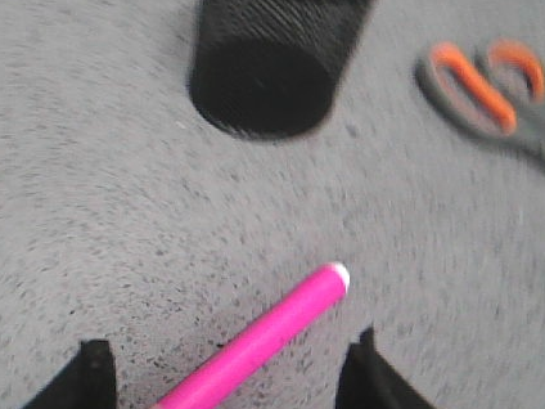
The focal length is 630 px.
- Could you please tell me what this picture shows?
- It shows a bright pink pen-like stick, a black mesh container and a pair of scissors on a speckled grey surface, with dark gripper fingers at the bottom edge.
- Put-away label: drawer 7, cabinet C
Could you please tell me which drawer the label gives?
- Drawer 7
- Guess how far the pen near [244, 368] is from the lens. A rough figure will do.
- 0.25 m
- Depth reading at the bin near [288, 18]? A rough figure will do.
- 0.26 m
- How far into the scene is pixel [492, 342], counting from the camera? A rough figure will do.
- 0.28 m
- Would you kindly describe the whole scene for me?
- A pink stick with a white end lies diagonally on a speckled grey surface, near two dark gripper fingers at the bottom of the view. Behind it is a black mesh container, partly cut off at the top. A pair of scissors with grey and orange handles is at the upper right, partly out of view.
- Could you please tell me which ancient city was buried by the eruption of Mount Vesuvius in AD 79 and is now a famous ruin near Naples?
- That city was Pompeii, although nearby Herculaneum was buried too.
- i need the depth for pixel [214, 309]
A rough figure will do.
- 0.27 m
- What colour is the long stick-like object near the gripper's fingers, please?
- Bright pink with a white tip
